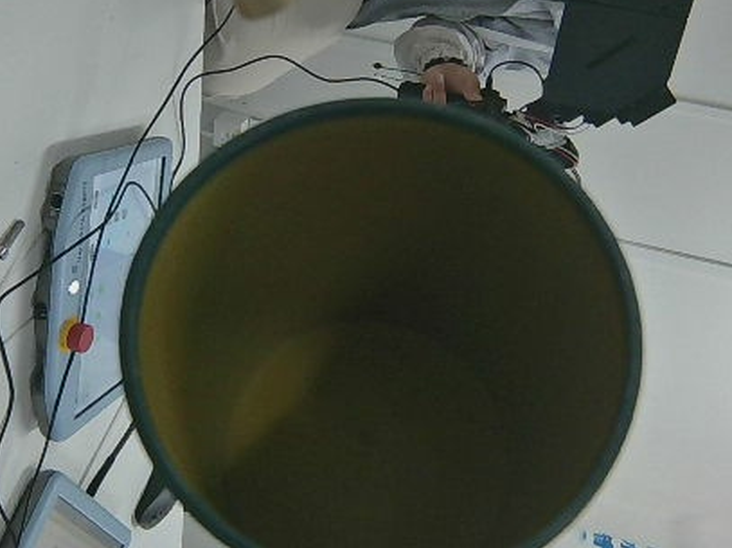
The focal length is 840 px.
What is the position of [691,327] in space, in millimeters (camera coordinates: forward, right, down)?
(2456, 935, 154)

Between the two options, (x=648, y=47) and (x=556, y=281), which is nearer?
(x=556, y=281)

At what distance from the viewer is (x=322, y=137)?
0.136 meters

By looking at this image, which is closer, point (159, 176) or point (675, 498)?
point (159, 176)

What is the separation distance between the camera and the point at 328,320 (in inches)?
7.38

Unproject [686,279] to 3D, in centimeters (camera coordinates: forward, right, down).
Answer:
(239.2, 89.8, 1.4)

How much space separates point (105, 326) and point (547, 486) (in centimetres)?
81.1

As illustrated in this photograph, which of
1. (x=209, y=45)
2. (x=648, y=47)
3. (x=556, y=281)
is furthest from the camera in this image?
(x=209, y=45)

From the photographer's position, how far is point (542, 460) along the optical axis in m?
0.147

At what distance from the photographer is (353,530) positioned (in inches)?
6.36

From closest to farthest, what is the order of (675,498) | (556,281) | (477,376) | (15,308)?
(556,281) < (477,376) < (15,308) < (675,498)

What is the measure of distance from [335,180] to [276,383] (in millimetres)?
56

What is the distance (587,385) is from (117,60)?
0.799 metres

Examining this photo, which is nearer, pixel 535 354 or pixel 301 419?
pixel 535 354

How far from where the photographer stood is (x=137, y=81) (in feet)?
2.929

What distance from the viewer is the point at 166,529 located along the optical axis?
1.371 m

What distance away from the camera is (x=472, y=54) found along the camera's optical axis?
1276 millimetres

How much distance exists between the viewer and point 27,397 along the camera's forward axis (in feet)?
2.704

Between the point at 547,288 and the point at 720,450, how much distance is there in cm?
273.3

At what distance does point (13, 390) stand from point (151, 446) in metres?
0.756

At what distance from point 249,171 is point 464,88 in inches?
40.07

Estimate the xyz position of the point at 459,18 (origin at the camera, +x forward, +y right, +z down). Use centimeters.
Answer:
(135.1, 15.2, -41.5)

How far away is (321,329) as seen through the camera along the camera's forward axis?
0.189m
